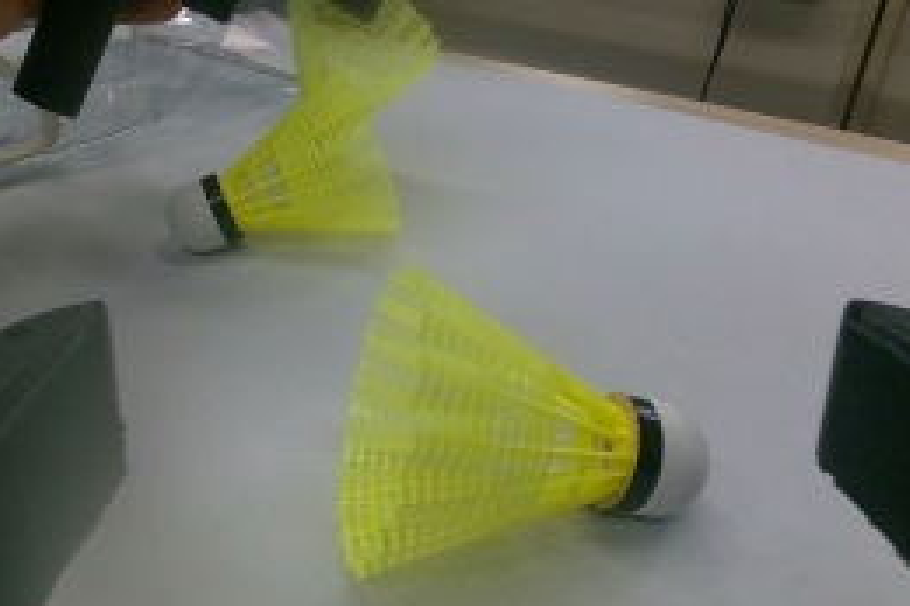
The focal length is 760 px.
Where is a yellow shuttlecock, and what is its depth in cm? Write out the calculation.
Position in the image: (306, 183)
Edges: (279, 231), (331, 6)
Size in pixels = √((331 − 279)² + (231 − 6)²) = 231 px
True size ≈ 9.3 cm
Distance = focal length × true size / size in pixels = 760 × 9.3 / 231 = 30.6 cm
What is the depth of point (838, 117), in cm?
137.7
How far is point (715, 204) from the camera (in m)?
0.328
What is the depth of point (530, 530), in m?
0.174
